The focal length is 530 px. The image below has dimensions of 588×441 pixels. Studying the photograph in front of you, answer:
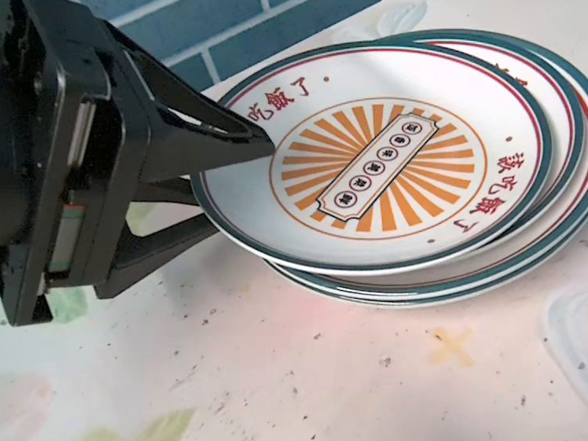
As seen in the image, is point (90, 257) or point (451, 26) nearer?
point (90, 257)

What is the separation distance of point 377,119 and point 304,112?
0.148 ft

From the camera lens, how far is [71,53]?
17.7 centimetres

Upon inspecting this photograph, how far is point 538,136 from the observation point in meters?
0.27

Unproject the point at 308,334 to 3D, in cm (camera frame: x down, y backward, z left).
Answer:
(5.4, -25.8, -0.9)

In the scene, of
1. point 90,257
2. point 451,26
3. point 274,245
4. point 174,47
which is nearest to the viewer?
point 90,257

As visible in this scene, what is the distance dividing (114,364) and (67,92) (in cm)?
15.5

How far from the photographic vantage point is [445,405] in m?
0.21

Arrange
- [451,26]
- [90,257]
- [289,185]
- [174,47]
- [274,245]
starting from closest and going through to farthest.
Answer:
[90,257]
[274,245]
[289,185]
[451,26]
[174,47]

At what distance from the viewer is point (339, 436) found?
0.22m

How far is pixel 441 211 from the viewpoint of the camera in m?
0.26

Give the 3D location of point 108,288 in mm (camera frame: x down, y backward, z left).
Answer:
(27, -226, 71)

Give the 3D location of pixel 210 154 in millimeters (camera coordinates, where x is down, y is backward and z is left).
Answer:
(-23, -223, 31)

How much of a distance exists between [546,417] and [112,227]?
0.18 m

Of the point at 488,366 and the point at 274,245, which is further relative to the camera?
the point at 274,245

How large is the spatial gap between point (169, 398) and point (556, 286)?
19.0 centimetres

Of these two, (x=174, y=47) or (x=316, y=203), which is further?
(x=174, y=47)

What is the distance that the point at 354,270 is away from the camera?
23.0cm

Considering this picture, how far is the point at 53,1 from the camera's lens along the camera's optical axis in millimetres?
197

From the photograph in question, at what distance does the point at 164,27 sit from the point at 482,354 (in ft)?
1.18

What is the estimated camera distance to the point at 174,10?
0.46 m

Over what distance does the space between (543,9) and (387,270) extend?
11.03 inches

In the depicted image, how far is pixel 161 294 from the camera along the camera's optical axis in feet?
1.00
